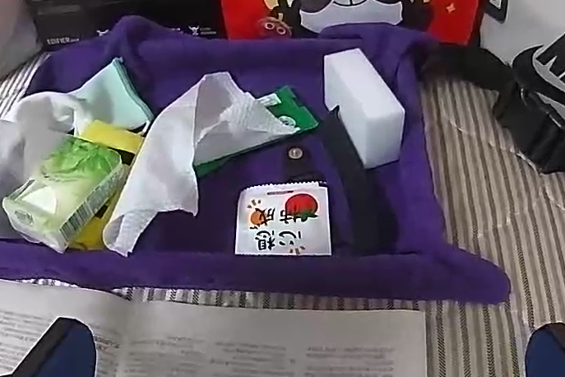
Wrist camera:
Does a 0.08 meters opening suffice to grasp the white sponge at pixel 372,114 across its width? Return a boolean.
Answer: True
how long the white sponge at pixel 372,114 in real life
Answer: 0.093 meters.
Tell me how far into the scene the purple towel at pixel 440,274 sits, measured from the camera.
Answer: 0.300 meters.
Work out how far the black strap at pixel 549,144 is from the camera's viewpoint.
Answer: 0.365 meters.
